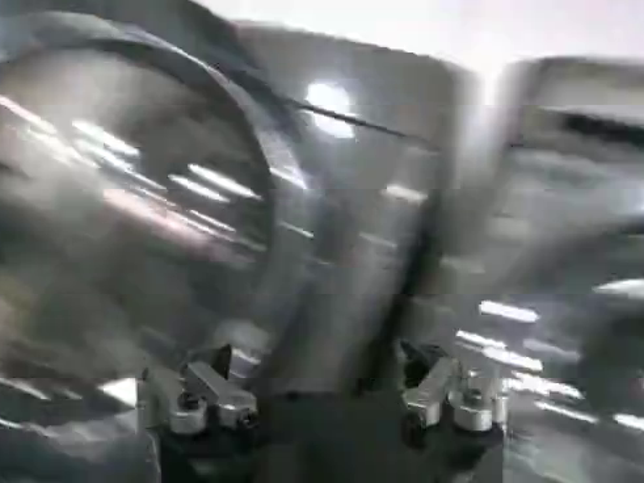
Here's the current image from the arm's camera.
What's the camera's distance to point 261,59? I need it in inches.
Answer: 29.5 in
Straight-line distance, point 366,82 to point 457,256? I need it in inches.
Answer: 12.5 in
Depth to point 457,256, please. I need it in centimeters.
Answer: 66.8 cm
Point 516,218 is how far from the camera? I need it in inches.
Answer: 25.8 in
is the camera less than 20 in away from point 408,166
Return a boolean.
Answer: false
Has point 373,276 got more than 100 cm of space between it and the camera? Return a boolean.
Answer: false
